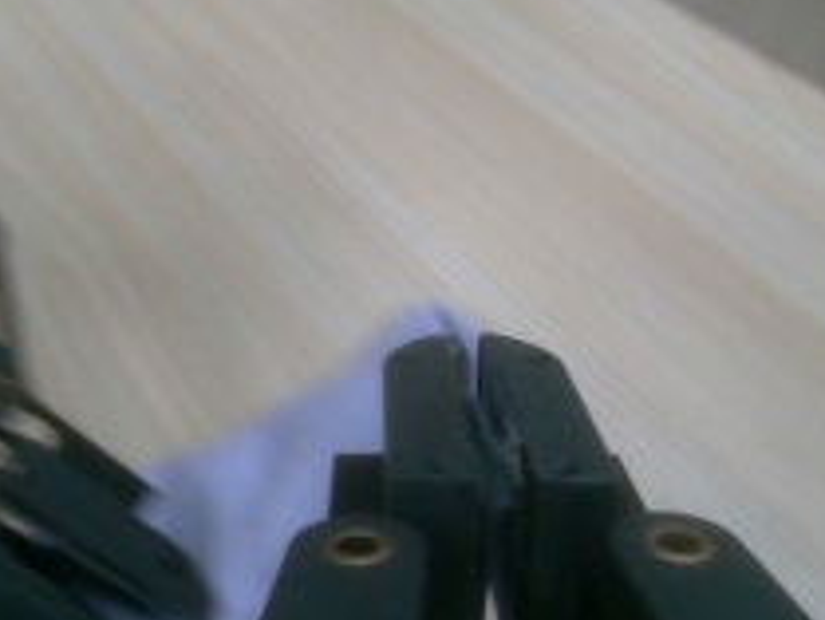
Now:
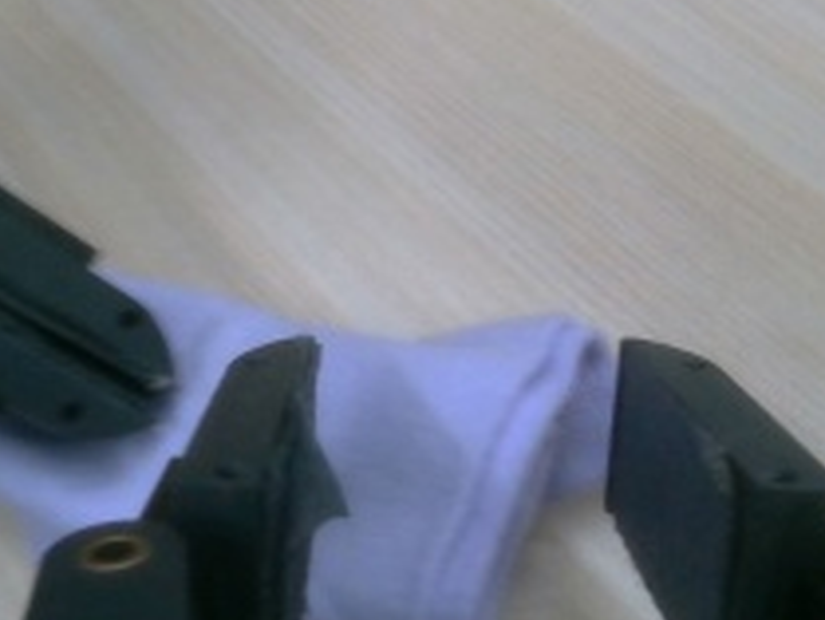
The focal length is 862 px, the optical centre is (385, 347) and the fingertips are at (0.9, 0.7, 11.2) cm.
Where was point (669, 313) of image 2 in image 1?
[675, 419]
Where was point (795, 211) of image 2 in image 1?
[794, 333]
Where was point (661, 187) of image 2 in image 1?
[673, 307]
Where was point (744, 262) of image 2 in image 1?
[744, 376]
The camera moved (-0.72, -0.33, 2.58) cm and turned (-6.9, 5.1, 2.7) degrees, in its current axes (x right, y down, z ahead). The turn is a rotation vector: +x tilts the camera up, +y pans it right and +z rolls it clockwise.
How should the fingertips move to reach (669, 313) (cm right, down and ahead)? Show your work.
In image 1: (675, 419)
Lens distortion: small
Corrected for the turn = (675, 419) rotated by (6.9, -5.1, -2.7) degrees = (592, 303)
Shift in x = 592 - 669 = -77 px
Pixels from centre = 592 - 385 = 207 px
Depth = (focal length · move right - pixels from centre · move ahead) / shift = (862 · (-0.72) - 207 · 2.58) / (-77) = (-620.64 - 534.06) / (-77) = -1154.7 / (-77) = 15.0 cm
Right of the camera = (x - centre x) · depth / focal length = (669 - 385) · 15.0 / 862 = 4.9 cm
Down from the camera = (y - centre y) · depth / focal length = (313 - 347) · 15.0 / 862 = -0.6 cm
Offset = (right, down, depth) - fingertips = (4.9, -0.6, 15.0) - (0.9, 0.7, 11.2) = (4.0, -1.3, 3.8) cm
Between the fingers? no
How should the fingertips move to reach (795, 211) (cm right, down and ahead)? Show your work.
In image 1: (794, 333)
Lens distortion: small
Corrected for the turn = (794, 333) rotated by (6.9, -5.1, -2.7) degrees = (704, 214)
Shift in x = 704 - 795 = -91 px
Pixels from centre = 704 - 385 = 319 px
Depth = (focal length · move right - pixels from centre · move ahead) / shift = (862 · (-0.72) - 319 · 2.58) / (-91) = (-620.64 - 823.02) / (-91) = -1443.66 / (-91) = 15.9 cm
Right of the camera = (x - centre x) · depth / focal length = (795 - 385) · 15.9 / 862 = 7.6 cm
Down from the camera = (y - centre y) · depth / focal length = (211 - 347) · 15.9 / 862 = -2.5 cm
Offset = (right, down, depth) - fingertips = (7.6, -2.5, 15.9) - (0.9, 0.7, 11.2) = (6.7, -3.2, 4.7) cm
Between the fingers? no
